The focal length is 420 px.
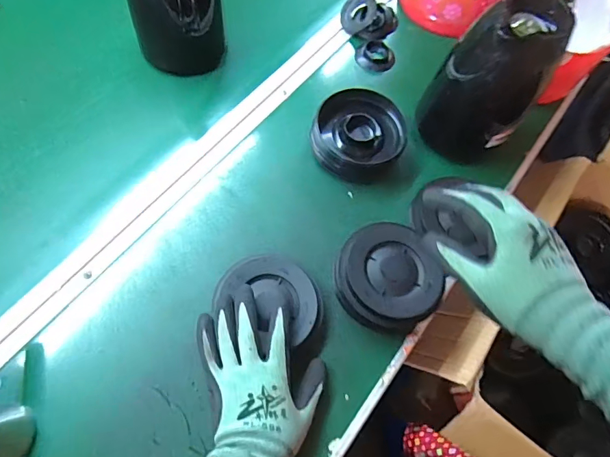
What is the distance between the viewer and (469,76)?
1.736 ft

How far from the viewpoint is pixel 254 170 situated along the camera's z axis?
22.42 inches

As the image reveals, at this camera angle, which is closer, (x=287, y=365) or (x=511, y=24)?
(x=287, y=365)

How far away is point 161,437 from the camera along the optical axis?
42.7 centimetres

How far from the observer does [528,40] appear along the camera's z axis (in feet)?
1.495

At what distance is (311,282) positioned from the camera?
48.9cm

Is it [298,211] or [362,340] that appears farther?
[298,211]

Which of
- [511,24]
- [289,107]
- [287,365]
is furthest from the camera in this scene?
[289,107]

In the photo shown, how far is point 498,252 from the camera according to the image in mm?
319

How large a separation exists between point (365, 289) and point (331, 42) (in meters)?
0.419

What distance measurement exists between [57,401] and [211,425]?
164mm

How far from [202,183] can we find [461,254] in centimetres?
34.7

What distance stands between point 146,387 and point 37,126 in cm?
39.5

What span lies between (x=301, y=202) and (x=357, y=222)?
78 mm

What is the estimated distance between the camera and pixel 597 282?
0.741m

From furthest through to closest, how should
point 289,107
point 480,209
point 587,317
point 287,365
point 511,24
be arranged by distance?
point 289,107 > point 511,24 > point 287,365 > point 480,209 > point 587,317

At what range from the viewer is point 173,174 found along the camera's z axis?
55.9 centimetres

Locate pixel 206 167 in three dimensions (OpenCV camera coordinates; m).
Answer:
(-0.134, -0.082, 0.567)

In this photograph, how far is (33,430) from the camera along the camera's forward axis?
41.7cm

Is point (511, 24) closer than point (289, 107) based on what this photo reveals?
Yes

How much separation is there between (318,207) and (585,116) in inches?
44.02

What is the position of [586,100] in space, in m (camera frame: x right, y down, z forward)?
(0.809, -0.370, 1.255)

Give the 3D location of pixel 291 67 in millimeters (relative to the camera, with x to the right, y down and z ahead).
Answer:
(-21, -245, 641)
